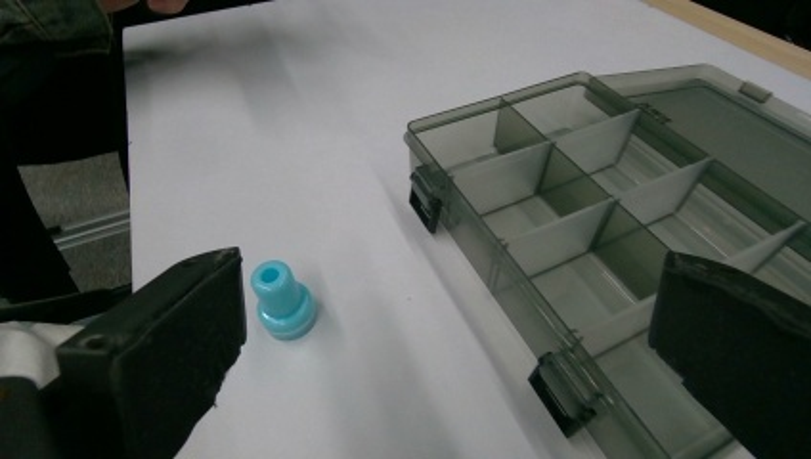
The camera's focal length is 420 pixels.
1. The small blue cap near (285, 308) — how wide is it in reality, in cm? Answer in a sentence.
Width-wise, the small blue cap near (285, 308) comes in at 2.3 cm.
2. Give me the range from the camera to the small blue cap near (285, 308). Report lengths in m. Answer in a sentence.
Relative to the camera, the small blue cap near (285, 308) sits at a depth of 0.187 m.
